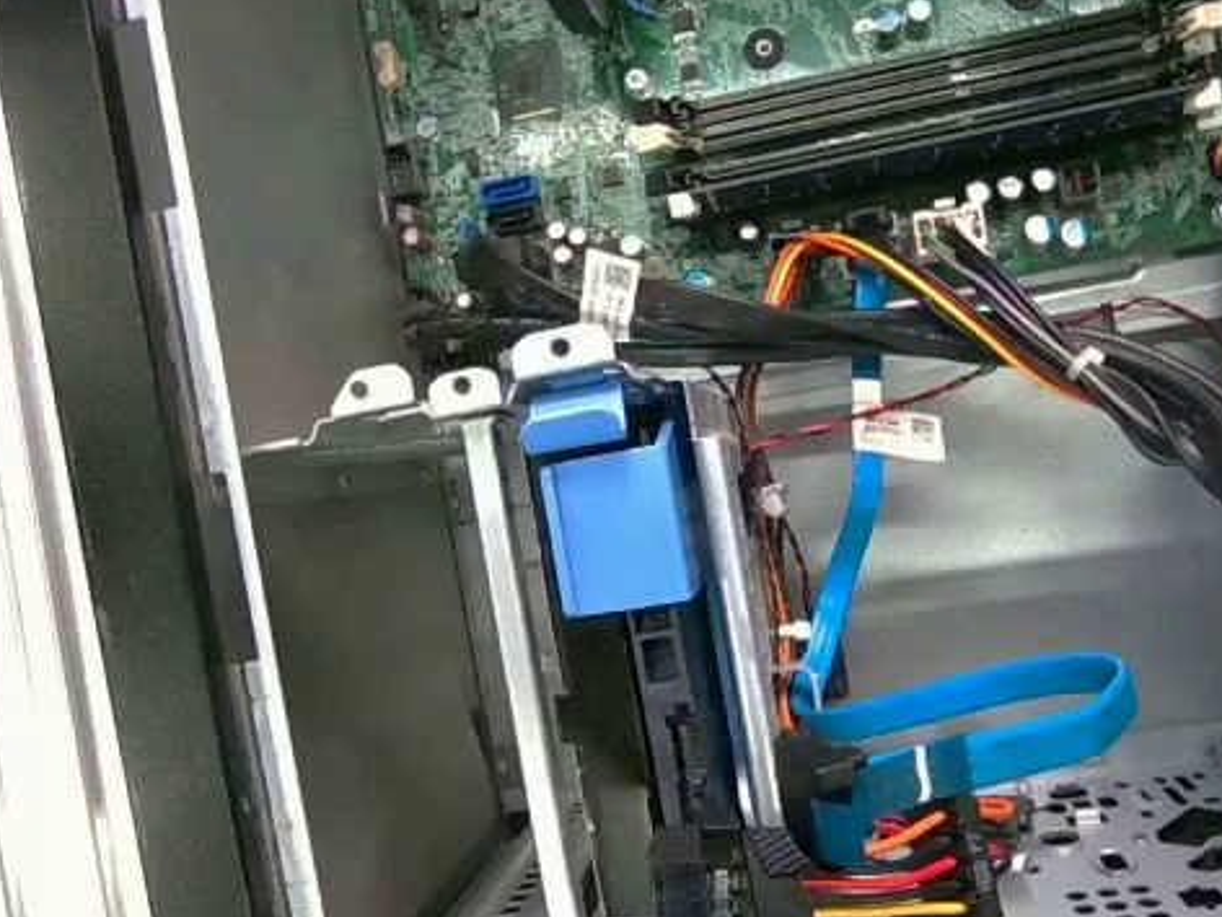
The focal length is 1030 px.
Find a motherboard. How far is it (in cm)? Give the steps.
Position in the image: (674, 58)
Opposite edges: (376, 76), (1219, 45)
Span in pixels = √((1219 − 376)² + (76 − 45)²) = 844 px
Real span ≈ 24.5 cm
Depth = focal length × real span / span in pixels = 1030 × 24.5 / 844 = 29.9 cm
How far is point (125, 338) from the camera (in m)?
0.165
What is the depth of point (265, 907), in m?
0.170
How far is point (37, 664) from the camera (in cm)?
37.1
